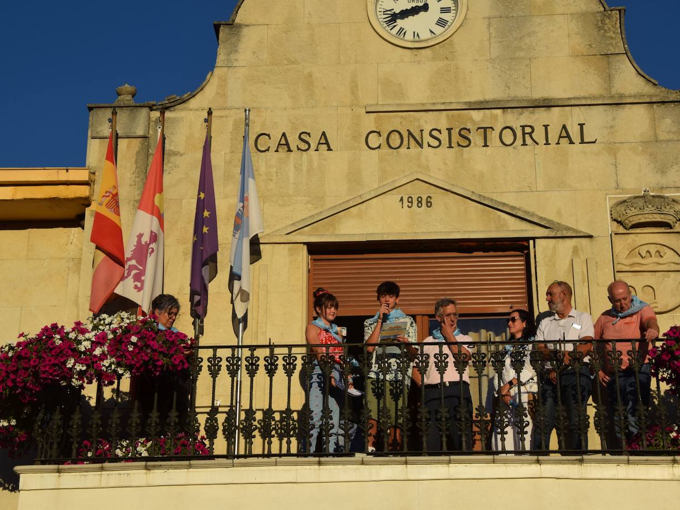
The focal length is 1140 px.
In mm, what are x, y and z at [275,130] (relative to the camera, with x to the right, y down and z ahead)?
(-719, -1398, 12786)

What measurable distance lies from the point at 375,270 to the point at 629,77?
11.7 feet

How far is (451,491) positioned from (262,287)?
3.52m

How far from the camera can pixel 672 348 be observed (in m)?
10.0

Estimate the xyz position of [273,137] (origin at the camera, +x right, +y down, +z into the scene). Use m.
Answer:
(-0.74, -1.31, 12.75)

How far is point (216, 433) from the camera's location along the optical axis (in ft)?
33.1

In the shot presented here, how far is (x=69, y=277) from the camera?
40.9 ft

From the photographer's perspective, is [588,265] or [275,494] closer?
[275,494]

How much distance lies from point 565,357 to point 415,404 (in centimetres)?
144

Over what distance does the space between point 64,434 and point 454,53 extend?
6.05m

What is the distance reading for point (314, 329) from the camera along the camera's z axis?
34.8 feet

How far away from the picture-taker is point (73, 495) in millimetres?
9833

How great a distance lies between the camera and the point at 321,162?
497 inches

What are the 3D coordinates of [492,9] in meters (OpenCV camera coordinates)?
(1.75, -2.82, 13.06)

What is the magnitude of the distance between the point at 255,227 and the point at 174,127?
1.72 m

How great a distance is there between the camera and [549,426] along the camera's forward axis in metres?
10.4

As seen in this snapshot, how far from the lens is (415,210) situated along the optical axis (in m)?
12.3

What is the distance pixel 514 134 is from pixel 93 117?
4.75m

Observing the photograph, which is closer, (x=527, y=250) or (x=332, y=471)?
(x=332, y=471)

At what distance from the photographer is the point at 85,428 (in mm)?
11366
